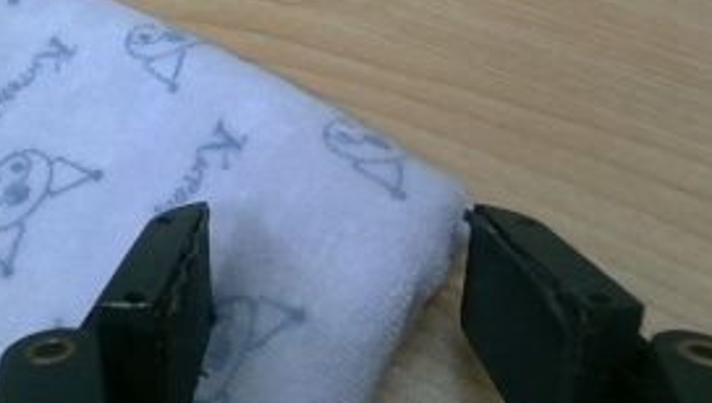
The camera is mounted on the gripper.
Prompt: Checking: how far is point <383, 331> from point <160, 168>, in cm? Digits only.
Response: 5.7

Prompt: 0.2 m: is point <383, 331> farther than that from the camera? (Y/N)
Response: N

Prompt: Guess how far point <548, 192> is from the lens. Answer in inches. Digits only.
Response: 5.3

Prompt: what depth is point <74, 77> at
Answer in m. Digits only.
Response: 0.128

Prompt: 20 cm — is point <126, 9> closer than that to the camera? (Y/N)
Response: Y

